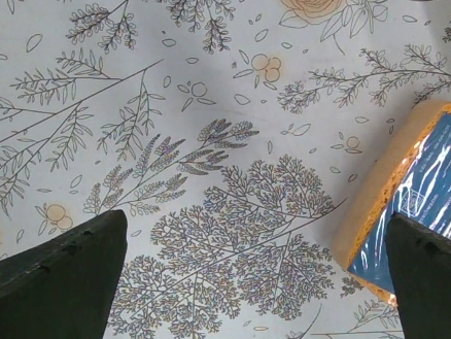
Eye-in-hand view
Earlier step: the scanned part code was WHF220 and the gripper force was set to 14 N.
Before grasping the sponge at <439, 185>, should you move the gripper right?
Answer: yes
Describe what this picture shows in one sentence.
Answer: Two dark gripper fingers are above a pale surface printed with leafy branches, with a block that has orange sides and a shiny blue face lying at the right.
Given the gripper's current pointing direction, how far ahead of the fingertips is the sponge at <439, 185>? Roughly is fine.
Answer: ~6 centimetres
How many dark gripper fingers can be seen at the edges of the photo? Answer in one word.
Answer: Two
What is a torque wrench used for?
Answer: It is used to tighten a bolt or nut to a set torque.
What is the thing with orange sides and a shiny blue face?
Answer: A sponge-like block
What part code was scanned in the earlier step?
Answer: WHF220
